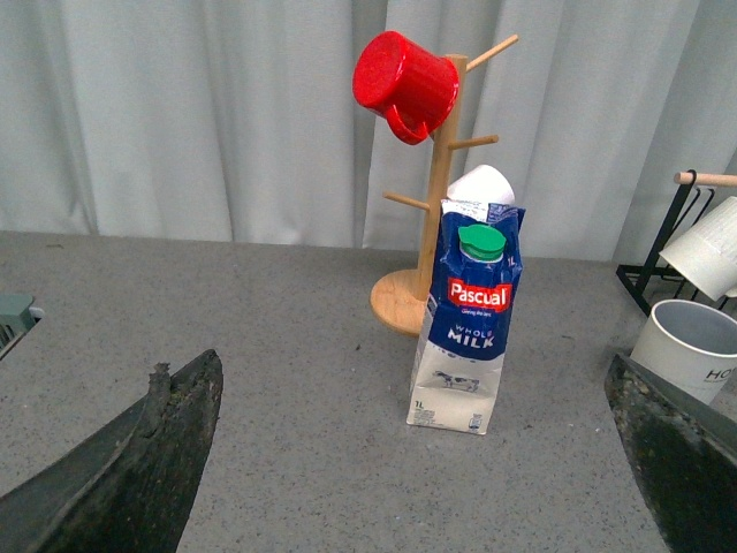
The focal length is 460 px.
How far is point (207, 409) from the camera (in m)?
0.091
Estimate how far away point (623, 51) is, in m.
0.551
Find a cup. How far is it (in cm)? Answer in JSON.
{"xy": [705, 333], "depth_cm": 45.3}
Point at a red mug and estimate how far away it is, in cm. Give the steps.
Pixel: (408, 85)
Edges: (365, 48), (445, 117)
Apparent span = √((445 - 365)² + (117 - 48)²) = 106 px
Real span ≈ 9.3 cm
Depth = focal length · real span / apparent span = 460 · 9.3 / 106 = 40.4 cm
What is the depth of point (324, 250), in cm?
69.1
